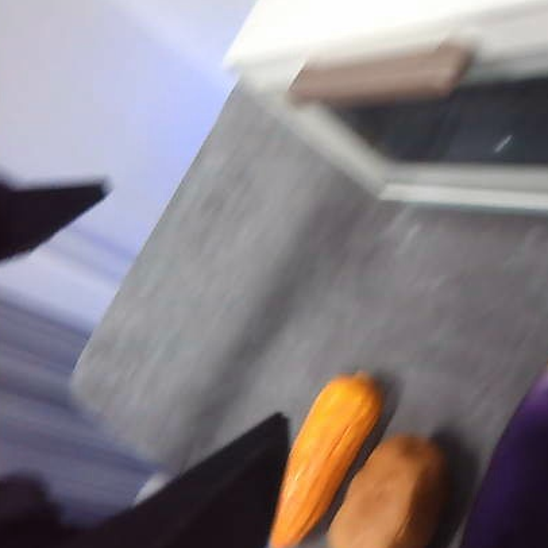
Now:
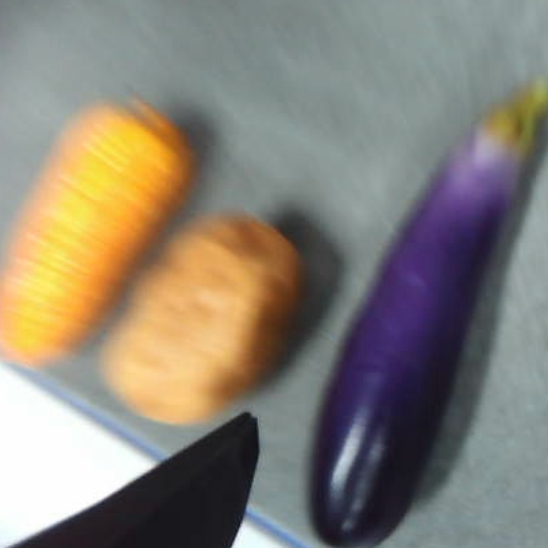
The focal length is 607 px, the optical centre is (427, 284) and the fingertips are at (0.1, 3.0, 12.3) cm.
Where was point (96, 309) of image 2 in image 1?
[326, 508]
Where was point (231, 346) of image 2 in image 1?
[401, 519]
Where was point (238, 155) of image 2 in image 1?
[409, 397]
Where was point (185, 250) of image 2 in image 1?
[377, 461]
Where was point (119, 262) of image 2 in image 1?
[340, 473]
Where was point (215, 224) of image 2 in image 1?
[393, 438]
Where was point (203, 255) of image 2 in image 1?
[385, 458]
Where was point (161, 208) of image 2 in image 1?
[365, 435]
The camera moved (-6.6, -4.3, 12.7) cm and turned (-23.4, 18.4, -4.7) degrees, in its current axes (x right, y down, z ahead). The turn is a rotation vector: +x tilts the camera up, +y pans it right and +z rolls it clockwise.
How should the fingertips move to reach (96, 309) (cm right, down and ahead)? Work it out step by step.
Match in image 1: (326, 508)
Lens distortion: small
Corrected for the turn = (326, 508) rotated by (23.4, -18.4, 4.7) degrees = (109, 241)
Shift in y = 241 − 309 = -68 px
Pixels from centre = 241 − 284 = -43 px
Depth = (focal length × move down − pixels from centre × move ahead) / shift = (607 × (-4.3) − (-43) × 12.7) / (-68) = (-2610.1 − (-546.1)) / (-68) = -2064 / (-68) = 30.4 cm
Right of the camera = (x − centre x) × depth / focal length = (96 − 427) × 30.4 / 607 = -16.6 cm
Down from the camera = (y − centre y) × depth / focal length = (309 − 284) × 30.4 / 607 = 1.3 cm
Offset = (right, down, depth) − fingertips = (-16.6, 1.3, 30.4) − (0.1, 3.0, 12.3) = (-16.7, -1.7, 18.1) cm
Between the fingers? no
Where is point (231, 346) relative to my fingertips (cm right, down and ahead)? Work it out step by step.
Match in image 1: (401, 519)
Lens distortion: small
Corrected for the turn = (401, 519) rotated by (23.4, -18.4, 4.7) degrees = (193, 254)
Shift in y = 254 − 346 = -92 px
Pixels from centre = 254 − 284 = -30 px
Depth = (focal length × move down − pixels from centre × move ahead) / shift = (607 × (-4.3) − (-30) × 12.7) / (-92) = (-2610.1 − (-381)) / (-92) = -2229.1 / (-92) = 24.2 cm
Right of the camera = (x − centre x) × depth / focal length = (231 − 427) × 24.2 / 607 = -7.8 cm
Down from the camera = (y − centre y) × depth / focal length = (346 − 284) × 24.2 / 607 = 2.5 cm
Offset = (right, down, depth) − fingertips = (-7.8, 2.5, 24.2) − (0.1, 3.0, 12.3) = (-7.9, -0.5, 11.9) cm
Between the fingers? no
